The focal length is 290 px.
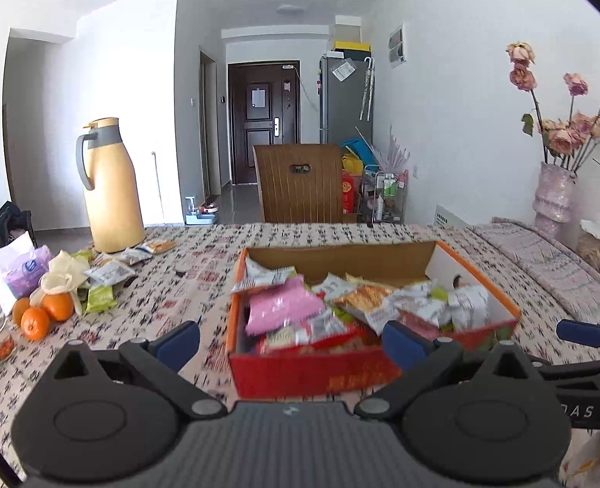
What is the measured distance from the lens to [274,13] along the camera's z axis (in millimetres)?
3023

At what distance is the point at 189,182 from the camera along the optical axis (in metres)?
2.89

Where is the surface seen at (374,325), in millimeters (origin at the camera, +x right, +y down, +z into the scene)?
(80, 86, 291)

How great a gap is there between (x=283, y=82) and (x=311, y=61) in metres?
0.58

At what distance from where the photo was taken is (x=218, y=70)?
3.56 m

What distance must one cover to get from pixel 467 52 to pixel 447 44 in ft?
0.75

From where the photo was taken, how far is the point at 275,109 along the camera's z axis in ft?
14.13

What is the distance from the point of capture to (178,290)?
1.406ft

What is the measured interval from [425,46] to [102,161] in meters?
1.86

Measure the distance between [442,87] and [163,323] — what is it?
170.6cm

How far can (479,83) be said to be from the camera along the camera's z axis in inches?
37.98

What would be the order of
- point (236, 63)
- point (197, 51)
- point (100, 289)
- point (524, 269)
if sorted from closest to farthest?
point (100, 289), point (524, 269), point (197, 51), point (236, 63)

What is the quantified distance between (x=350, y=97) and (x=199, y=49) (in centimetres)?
189.4

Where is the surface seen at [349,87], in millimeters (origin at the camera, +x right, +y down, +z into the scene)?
(527, -1645, 2667)

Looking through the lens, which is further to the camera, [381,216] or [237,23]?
[237,23]

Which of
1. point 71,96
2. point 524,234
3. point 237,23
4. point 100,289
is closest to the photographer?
point 100,289

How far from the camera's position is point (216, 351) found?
1.019 feet

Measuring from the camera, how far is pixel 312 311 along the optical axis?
0.26 metres

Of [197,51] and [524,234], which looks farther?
[197,51]

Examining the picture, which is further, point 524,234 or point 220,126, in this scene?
point 220,126

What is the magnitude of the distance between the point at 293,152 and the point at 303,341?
1.08 meters

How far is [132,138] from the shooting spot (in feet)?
7.68

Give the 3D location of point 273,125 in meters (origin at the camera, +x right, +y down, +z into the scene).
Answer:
(-0.430, -1.942, 4.409)
